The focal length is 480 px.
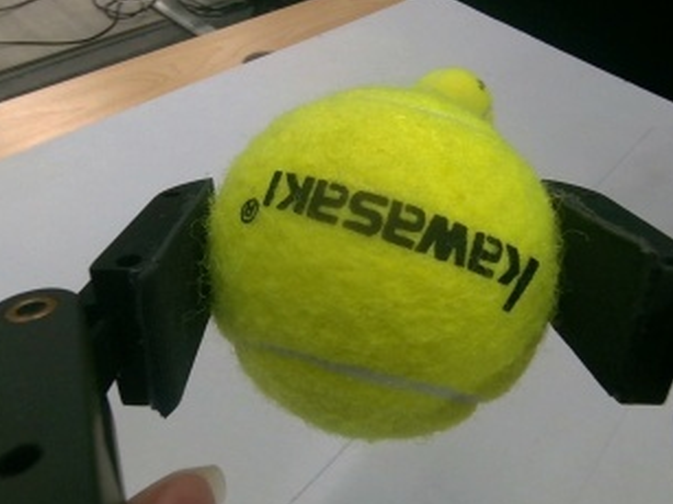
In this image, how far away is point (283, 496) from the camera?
202mm

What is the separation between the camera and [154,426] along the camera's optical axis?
21.6cm

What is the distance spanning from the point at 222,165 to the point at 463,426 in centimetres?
23.3

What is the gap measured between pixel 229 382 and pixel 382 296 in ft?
0.58

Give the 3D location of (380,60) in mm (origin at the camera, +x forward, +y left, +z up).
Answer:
(461, -43, 187)

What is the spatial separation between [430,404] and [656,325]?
40 mm

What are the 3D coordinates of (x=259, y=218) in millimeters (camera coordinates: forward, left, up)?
(83, 13, 6)

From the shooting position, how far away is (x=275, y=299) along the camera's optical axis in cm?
8.3

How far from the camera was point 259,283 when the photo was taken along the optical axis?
0.274ft

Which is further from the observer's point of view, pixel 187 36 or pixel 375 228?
pixel 187 36

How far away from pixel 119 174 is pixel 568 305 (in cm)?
30.9

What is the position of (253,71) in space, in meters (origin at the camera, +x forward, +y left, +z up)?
(0.430, 0.075, 0.164)

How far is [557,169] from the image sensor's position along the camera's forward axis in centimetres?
37.8

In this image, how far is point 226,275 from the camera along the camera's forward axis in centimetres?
8.9

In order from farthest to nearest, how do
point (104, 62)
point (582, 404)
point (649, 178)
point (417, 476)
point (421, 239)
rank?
1. point (104, 62)
2. point (649, 178)
3. point (582, 404)
4. point (417, 476)
5. point (421, 239)

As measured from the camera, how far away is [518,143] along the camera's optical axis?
1.299ft

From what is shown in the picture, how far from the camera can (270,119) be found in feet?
1.26

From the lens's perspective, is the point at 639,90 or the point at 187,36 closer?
the point at 639,90

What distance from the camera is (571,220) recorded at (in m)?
0.10

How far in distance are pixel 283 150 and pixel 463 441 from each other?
0.633 ft

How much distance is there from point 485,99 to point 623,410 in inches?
8.40

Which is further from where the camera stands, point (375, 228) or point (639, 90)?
point (639, 90)

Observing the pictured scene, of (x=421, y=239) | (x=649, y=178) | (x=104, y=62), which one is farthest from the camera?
(x=104, y=62)
